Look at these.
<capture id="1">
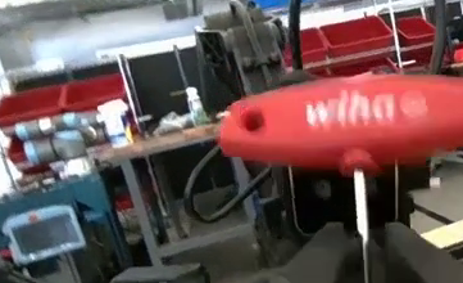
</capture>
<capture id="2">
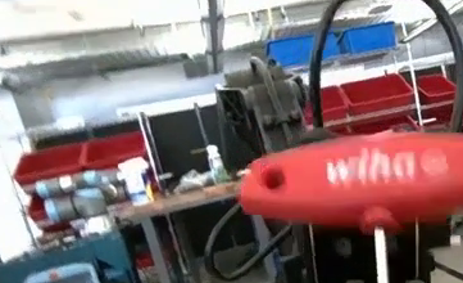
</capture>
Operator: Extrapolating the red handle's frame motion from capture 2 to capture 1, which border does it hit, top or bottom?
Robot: top
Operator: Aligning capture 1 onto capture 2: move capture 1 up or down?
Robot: down
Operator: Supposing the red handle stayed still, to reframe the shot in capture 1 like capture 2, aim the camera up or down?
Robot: up
